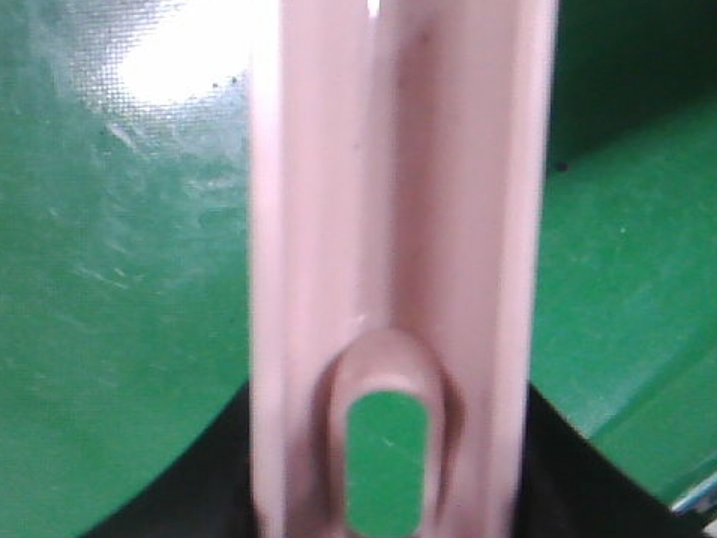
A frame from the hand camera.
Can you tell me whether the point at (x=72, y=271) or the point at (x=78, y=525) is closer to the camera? The point at (x=72, y=271)
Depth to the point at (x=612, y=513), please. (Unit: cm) Approximately 7.5 cm
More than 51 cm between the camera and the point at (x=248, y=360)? No
